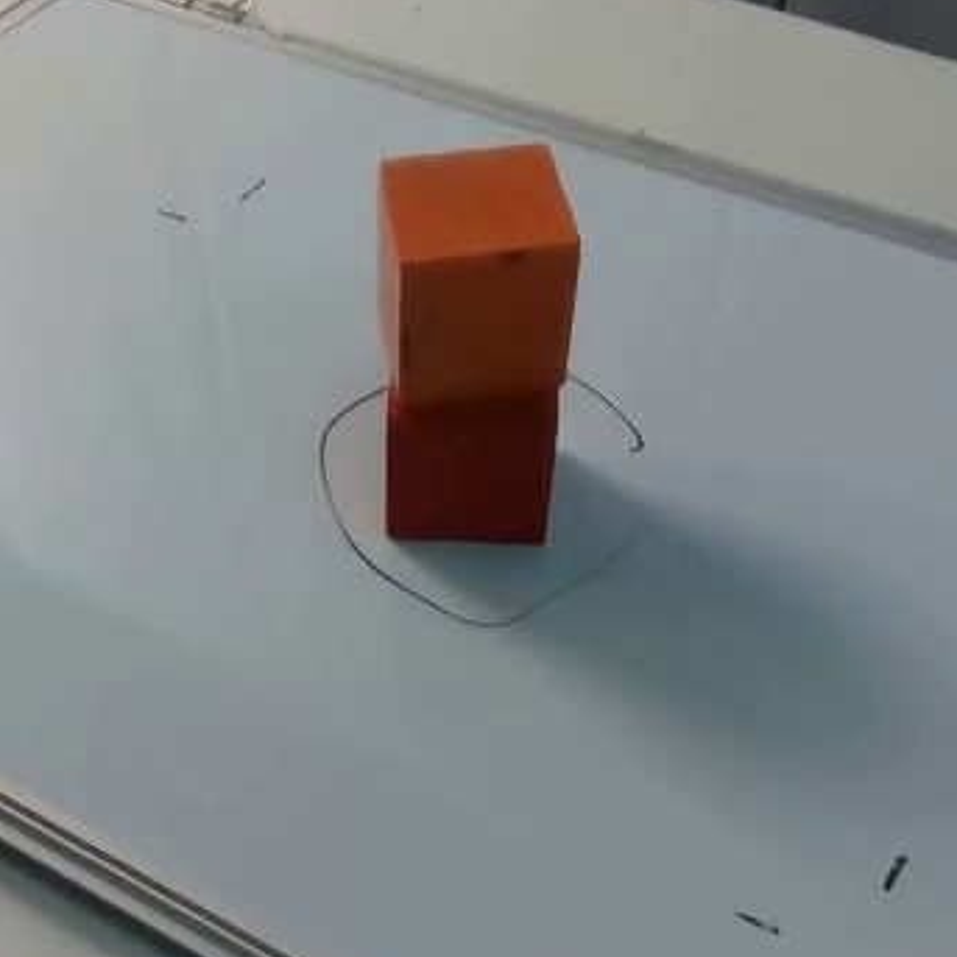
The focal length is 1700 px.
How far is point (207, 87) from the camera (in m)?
0.713
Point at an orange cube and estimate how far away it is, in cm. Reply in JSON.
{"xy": [478, 274], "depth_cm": 45.3}
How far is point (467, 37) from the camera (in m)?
0.740
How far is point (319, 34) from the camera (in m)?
0.746
